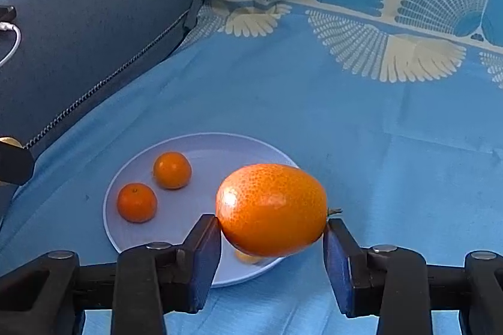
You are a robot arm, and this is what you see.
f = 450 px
To look directly at the small fruit at column 173, row 170, should a person facing the camera head-on turn left or right?
A: right
B: left
Answer: A
To switch this shot from landscape to portrait, suppose you rotate it a quarter turn to the right, clockwise. Would the small fruit at column 173, row 170 then sit below or above the orange fruit at column 269, row 208?
A: below
B: above
Answer: B
A helper must lay a rope straight from the camera to one object. Which requires the longest rope, the orange fruit at column 269, row 208 or the small fruit at column 173, row 170?
A: the orange fruit
B: the small fruit
Answer: B
If the two were slid sideways, each keeping its distance from the camera, until they overlapped in the picture, which of the orange fruit at column 269, row 208 or the small fruit at column 173, row 170 would be partly hidden?
A: the orange fruit
B: the small fruit
Answer: B
